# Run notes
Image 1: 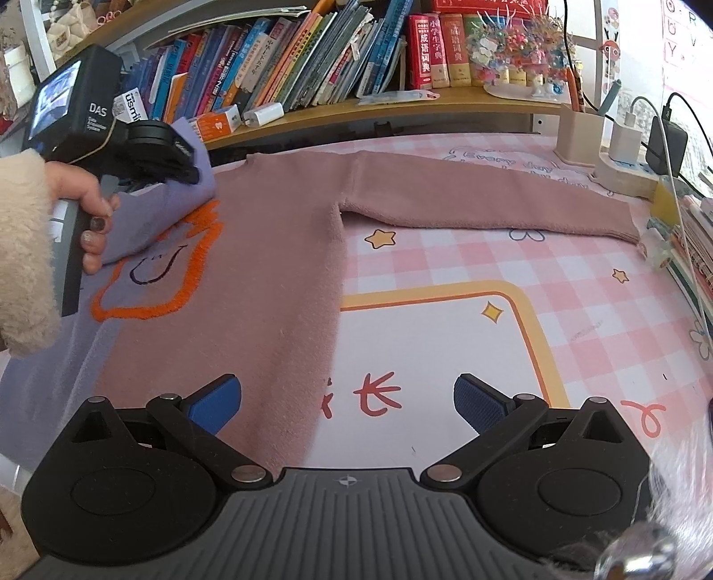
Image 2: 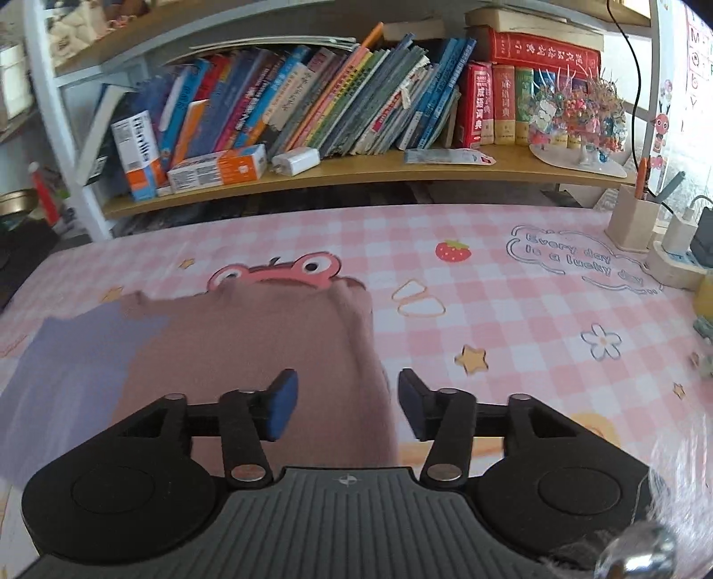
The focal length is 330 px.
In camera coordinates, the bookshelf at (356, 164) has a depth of 43.9 cm.
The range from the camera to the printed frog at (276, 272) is 33.3 cm.
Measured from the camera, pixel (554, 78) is 34.1 cm away.
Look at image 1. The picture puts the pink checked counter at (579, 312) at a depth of 18.2 cm.
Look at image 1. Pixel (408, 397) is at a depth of 17.0 cm.
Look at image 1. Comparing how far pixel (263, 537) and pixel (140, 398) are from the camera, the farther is pixel (140, 398).
